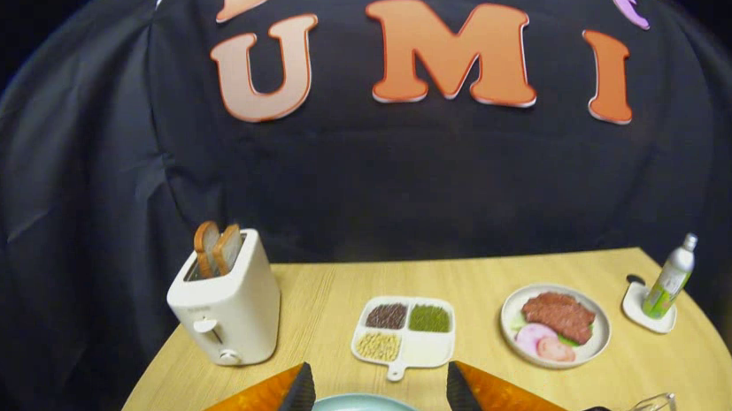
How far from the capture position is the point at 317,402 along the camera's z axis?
279 millimetres

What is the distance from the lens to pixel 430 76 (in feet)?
1.865

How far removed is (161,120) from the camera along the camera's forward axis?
69.8cm

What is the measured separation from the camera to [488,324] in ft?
1.405

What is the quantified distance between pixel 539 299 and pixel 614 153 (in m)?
0.506

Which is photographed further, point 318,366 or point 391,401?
point 318,366

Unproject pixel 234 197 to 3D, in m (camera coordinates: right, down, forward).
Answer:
(-0.379, -0.038, 0.779)

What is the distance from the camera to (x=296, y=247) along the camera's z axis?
0.808 metres

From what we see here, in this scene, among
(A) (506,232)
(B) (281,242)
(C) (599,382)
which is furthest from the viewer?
(B) (281,242)

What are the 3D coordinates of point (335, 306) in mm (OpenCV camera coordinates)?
(-62, 227, 540)

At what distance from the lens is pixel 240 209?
2.599 feet

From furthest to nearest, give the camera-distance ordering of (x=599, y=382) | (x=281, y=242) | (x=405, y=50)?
1. (x=281, y=242)
2. (x=405, y=50)
3. (x=599, y=382)

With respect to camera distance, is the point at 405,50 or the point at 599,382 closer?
the point at 599,382

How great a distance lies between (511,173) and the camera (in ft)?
2.032

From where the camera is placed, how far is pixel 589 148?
554mm

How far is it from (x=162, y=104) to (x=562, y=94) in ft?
3.543

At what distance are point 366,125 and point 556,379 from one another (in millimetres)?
666

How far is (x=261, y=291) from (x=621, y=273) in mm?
797

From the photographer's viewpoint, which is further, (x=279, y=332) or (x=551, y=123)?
(x=551, y=123)

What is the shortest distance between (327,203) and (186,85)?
0.594 meters

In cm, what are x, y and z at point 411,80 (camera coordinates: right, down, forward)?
(9.3, -31.9, 58.0)

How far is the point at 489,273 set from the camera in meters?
0.590

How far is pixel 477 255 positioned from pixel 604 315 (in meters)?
0.397
